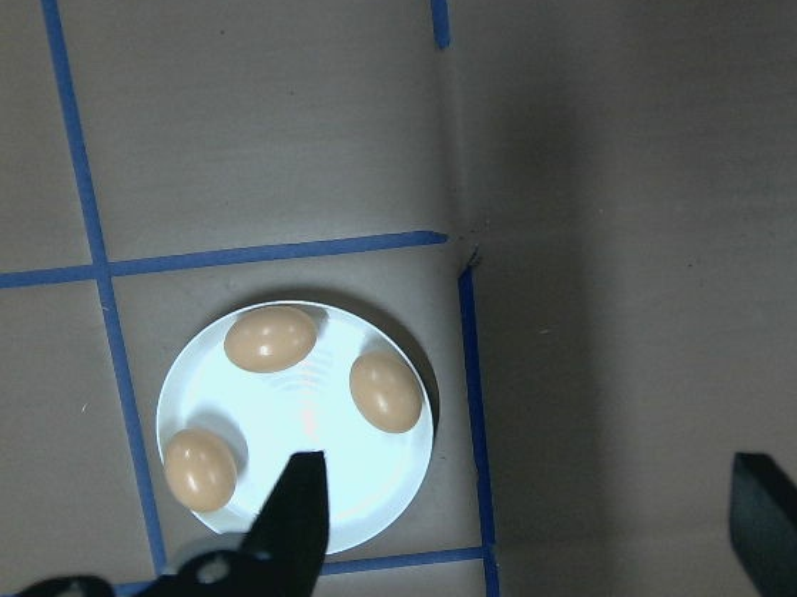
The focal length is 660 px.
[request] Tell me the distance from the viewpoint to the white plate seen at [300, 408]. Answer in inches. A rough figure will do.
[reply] 18
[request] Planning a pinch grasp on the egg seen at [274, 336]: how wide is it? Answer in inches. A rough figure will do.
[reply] 2
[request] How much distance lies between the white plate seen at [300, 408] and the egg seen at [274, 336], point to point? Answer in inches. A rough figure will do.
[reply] 3
